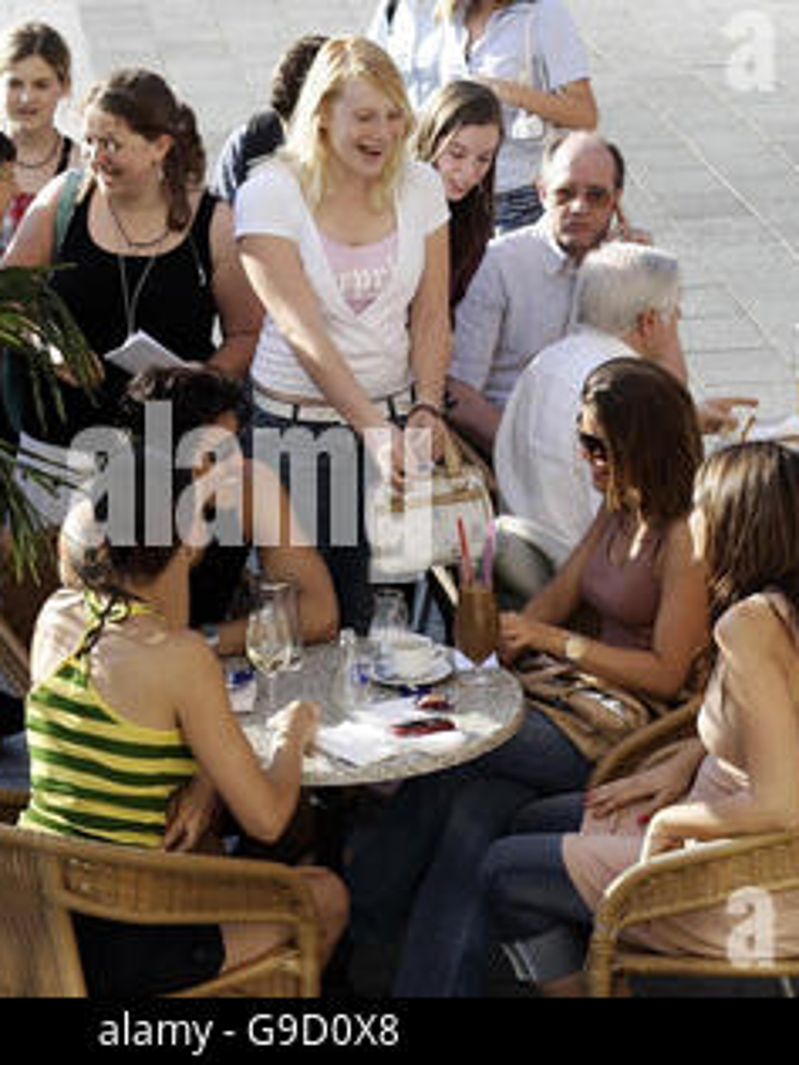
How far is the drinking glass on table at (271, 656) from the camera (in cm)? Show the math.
Opposite edges: (271, 587), (271, 710)
Physical span ≈ 24.5 cm
Apparent span = 710 - 587 = 123 px
Focal length ≈ 2160 px
Distance from the camera = focal length · physical span / apparent span = 2160 · 24.5 / 123 = 430.2 cm
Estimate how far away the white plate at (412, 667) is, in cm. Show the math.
Opposite edges: (370, 673), (454, 665)
Physical span ≈ 17.4 cm
Apparent span = √((454 - 370)² + (673 - 665)²) = 84 px
Distance from the camera = focal length · physical span / apparent span = 2160 · 17.4 / 84 = 447.4 cm
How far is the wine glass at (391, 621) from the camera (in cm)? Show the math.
Opposite edges: (386, 586), (376, 665)
Physical span ≈ 16.6 cm
Apparent span = √((386 - 376)² + (665 - 586)²) = 80 px
Distance from the camera = focal length · physical span / apparent span = 2160 · 16.6 / 80 = 448.2 cm
